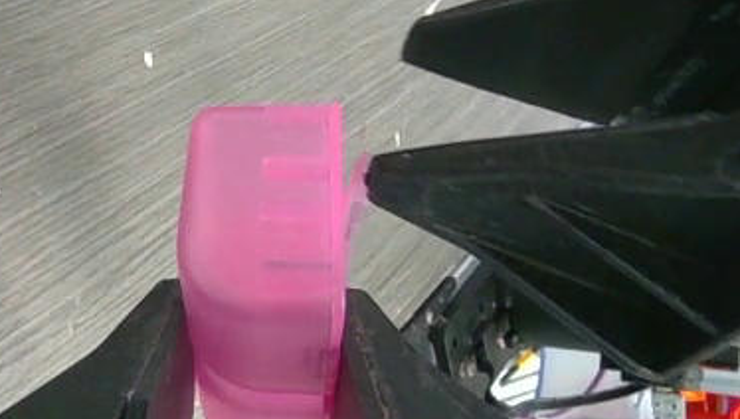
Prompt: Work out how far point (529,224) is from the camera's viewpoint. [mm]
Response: Maybe 192 mm.

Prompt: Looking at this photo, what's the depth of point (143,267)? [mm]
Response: Looks like 307 mm.

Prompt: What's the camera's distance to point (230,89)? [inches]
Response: Close to 13.7 in.

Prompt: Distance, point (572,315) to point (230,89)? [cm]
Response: Looks like 19.4 cm.

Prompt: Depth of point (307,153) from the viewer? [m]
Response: Around 0.123 m.

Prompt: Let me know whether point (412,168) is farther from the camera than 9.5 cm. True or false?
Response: true

